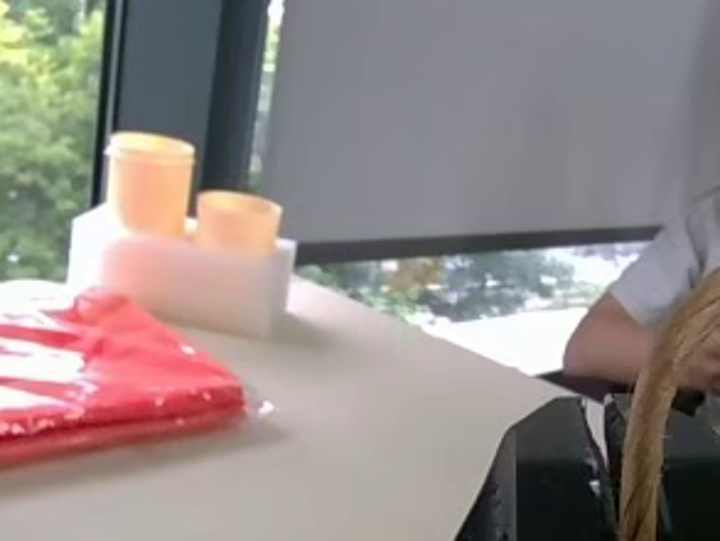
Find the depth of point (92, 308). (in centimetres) 64.7 cm
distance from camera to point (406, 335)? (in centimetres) 81.0 cm
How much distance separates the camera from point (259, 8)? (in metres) 1.090 m
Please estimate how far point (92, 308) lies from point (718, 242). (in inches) 27.9 in
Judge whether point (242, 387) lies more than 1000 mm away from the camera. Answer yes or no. No
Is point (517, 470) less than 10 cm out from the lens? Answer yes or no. Yes
